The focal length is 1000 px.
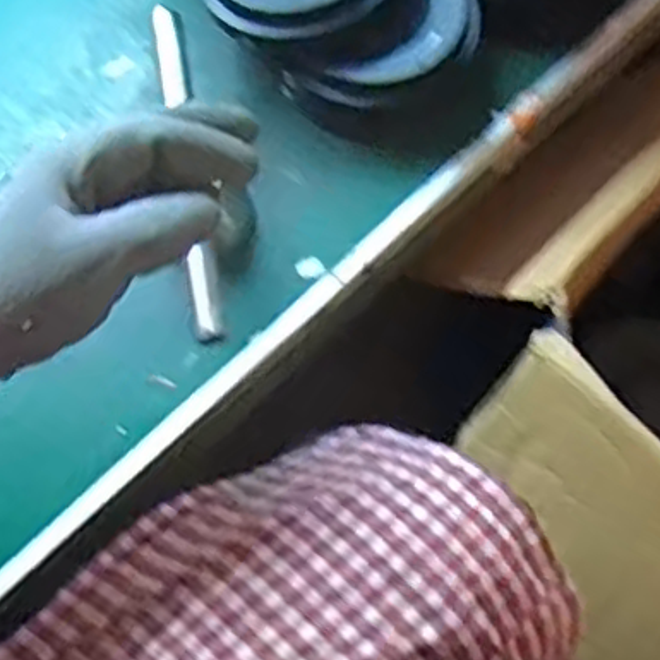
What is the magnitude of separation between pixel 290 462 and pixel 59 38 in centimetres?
33.6

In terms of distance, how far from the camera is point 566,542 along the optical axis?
60.8cm

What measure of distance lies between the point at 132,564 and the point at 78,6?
0.380 m

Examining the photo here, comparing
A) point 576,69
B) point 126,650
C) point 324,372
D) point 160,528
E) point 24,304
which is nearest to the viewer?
point 24,304

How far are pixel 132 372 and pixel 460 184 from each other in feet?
0.749

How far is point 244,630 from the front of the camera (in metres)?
0.399

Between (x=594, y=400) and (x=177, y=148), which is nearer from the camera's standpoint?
(x=177, y=148)

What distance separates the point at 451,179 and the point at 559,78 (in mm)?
100

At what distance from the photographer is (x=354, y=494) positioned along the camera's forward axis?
42.5cm

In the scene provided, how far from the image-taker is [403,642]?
394mm

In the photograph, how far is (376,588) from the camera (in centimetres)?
40.3

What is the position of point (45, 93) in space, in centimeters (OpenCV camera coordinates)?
(-18.0, -15.0, 63.3)

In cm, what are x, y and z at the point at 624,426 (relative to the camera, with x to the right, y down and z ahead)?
(16.9, 5.5, 57.0)

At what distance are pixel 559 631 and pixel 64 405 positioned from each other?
12.32 inches

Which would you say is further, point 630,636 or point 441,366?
point 441,366

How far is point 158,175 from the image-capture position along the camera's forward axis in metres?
0.396

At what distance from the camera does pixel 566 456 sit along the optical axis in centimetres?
59.8

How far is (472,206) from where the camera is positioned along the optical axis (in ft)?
2.480

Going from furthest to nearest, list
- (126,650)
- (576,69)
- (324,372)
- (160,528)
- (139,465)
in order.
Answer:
(324,372) → (576,69) → (139,465) → (160,528) → (126,650)

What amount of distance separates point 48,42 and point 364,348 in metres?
0.304

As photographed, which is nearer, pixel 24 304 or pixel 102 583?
pixel 24 304

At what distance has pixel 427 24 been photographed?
0.578 m

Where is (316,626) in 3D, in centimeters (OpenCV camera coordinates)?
(-0.5, 11.6, 39.7)
